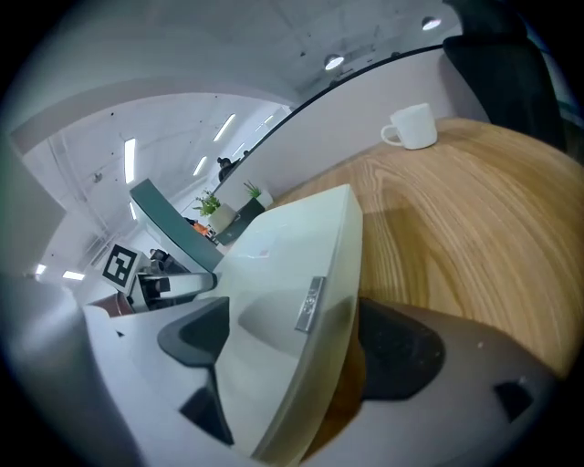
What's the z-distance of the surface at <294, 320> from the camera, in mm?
about 76 millimetres
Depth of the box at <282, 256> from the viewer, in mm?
about 118 millimetres
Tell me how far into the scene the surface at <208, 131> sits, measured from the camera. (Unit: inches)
about 156 inches
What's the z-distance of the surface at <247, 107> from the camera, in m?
about 3.60 metres
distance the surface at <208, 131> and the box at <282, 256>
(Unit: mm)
about 6140 millimetres
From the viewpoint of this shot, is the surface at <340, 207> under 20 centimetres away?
yes
